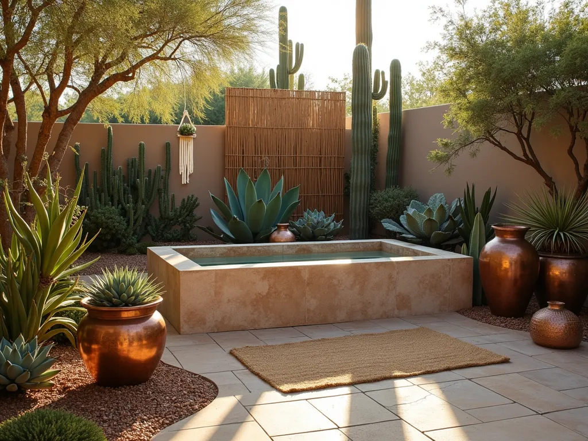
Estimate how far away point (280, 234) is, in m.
7.93
